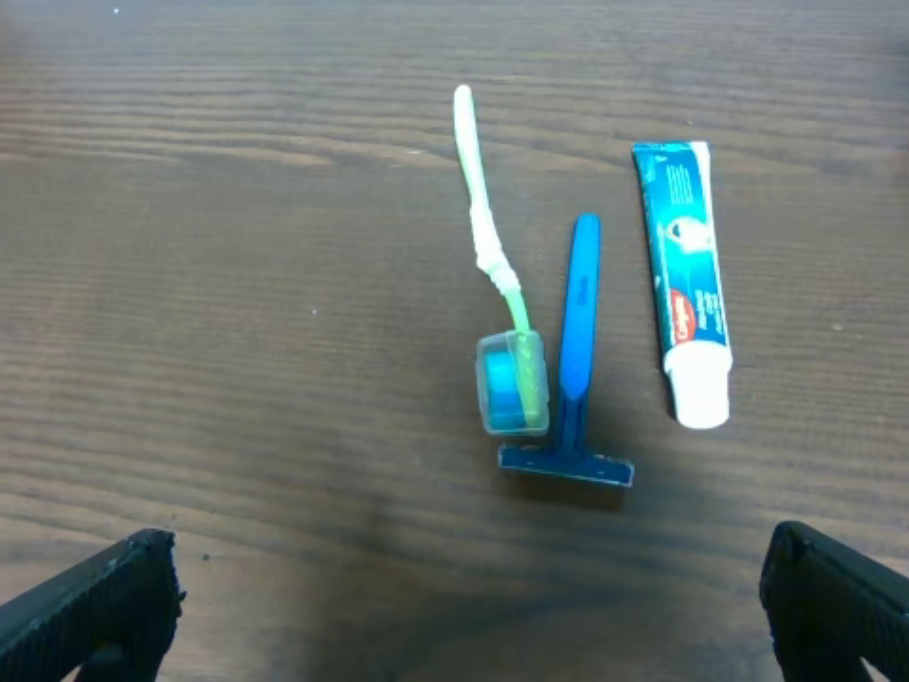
[request] Which half of the photo should I crop off to remove the toothpaste tube, left or right?
[reply] right
[request] Moving the toothpaste tube which way, right or left, would make it more off-centre in the picture?
[reply] right
